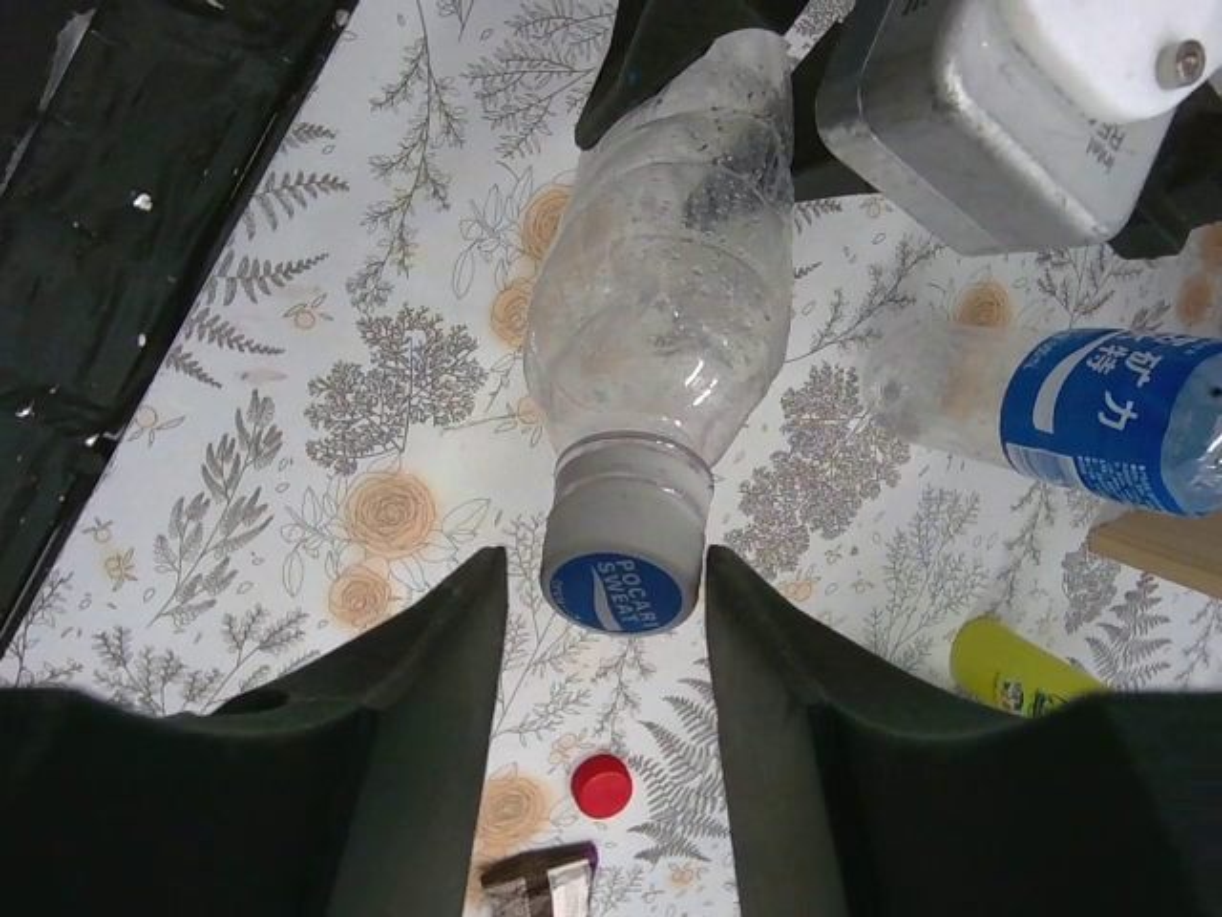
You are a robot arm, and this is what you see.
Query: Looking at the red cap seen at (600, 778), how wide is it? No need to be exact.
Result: 3 cm
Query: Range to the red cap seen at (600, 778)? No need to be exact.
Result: 39 cm
